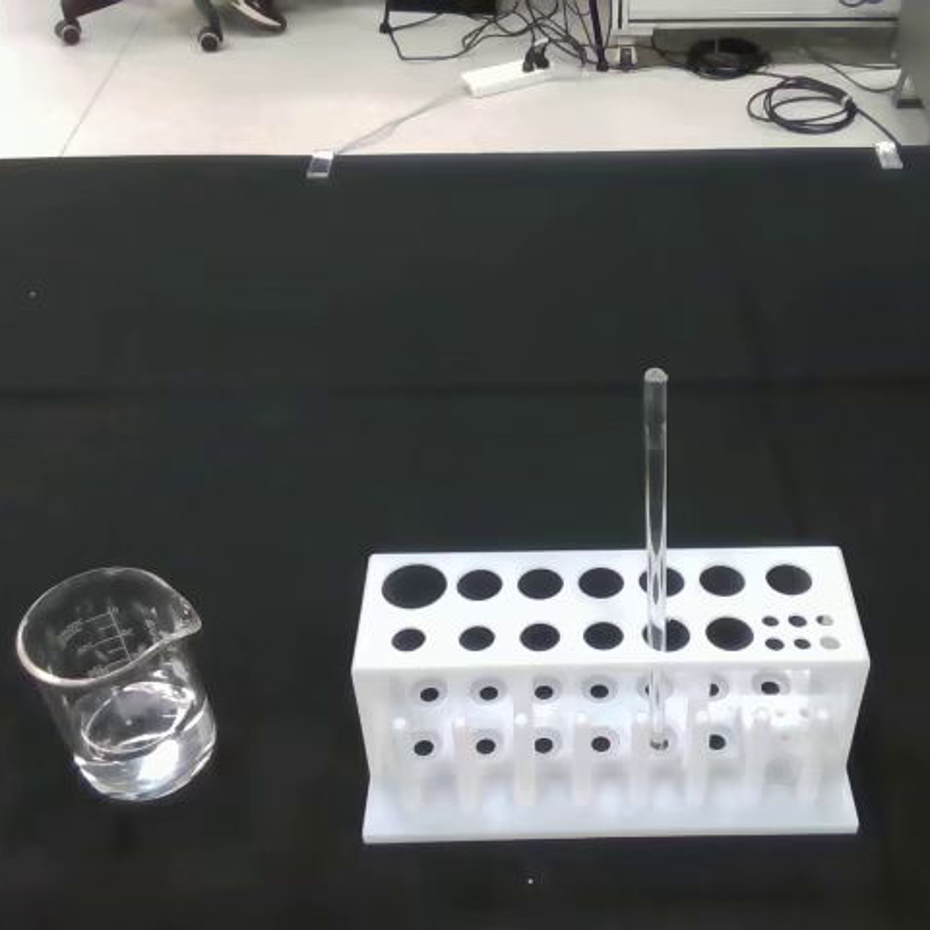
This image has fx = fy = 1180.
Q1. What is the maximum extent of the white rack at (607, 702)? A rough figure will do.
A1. 23 cm.

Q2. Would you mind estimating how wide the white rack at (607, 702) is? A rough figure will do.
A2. Roughly 13 cm.

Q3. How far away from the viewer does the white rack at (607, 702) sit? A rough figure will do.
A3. 54 cm, roughly.

